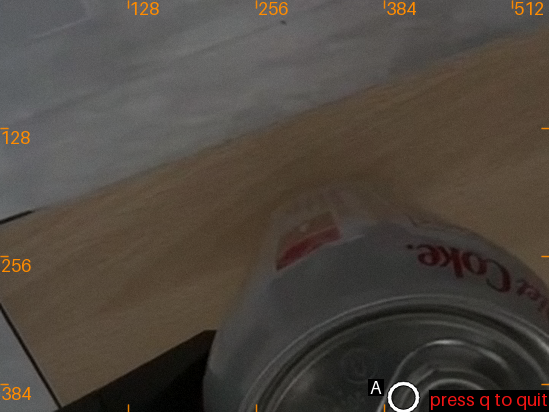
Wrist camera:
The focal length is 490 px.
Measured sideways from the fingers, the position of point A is 0.3 cm to the right.
